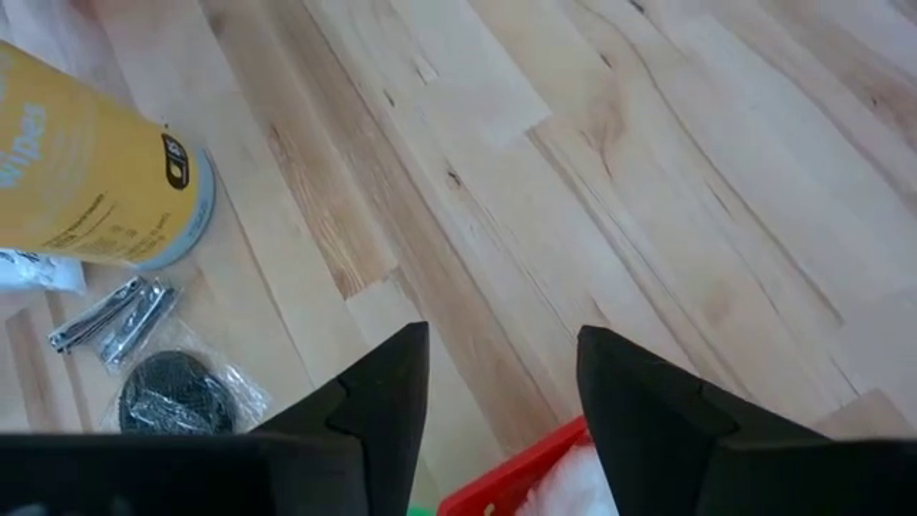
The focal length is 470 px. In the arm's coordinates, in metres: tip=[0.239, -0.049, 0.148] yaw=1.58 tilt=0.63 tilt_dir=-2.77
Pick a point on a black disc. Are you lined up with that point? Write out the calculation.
Black disc: at (176, 402)
Spot straight below the gripper: (549, 356)
Gap right in the image ≈ -0.239 m
Gap up in the image ≈ -0.031 m
Image right, in the arm's axes = (cos(yaw), sin(yaw)) = (cos(1.58), sin(1.58)) = (-0.009, 1.000)
Image up, in the arm's axes = (-sin(yaw), cos(yaw)) = (-1.000, -0.009)
Move = gap right * image right + gap up * image up = -0.239 * (-0.009, 1.000) + (-0.031) * (-1.000, -0.009) = (0.033, -0.239) m
Target = tip + move = (0.239, -0.049) + (0.033, -0.239) = (0.272, -0.288) m
Length of the move = sqrt(0.033^2 + (-0.239)^2) = 0.241 m
Lined up (within 0.02 m)? 0.241 >= 0.02, so no
